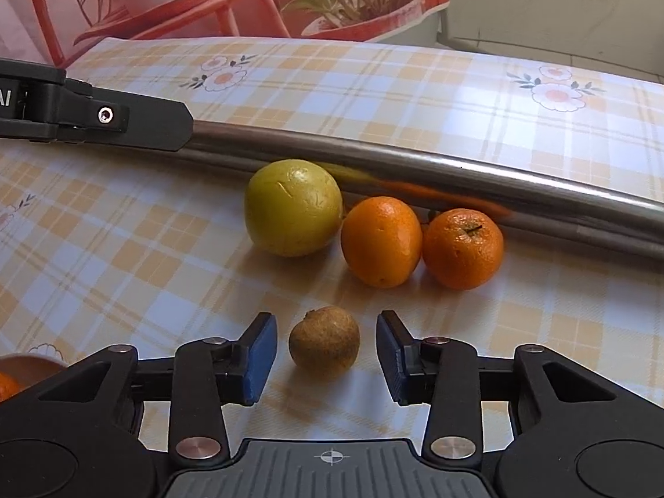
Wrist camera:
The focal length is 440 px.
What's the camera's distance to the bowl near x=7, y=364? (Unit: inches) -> 6.7 inches
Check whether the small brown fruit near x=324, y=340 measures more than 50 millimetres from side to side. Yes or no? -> No
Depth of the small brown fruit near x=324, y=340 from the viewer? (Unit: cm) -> 16.1 centimetres
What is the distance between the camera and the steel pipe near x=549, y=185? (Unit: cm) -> 17.7 centimetres
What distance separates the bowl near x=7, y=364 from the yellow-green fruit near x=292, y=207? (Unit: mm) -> 172 millimetres
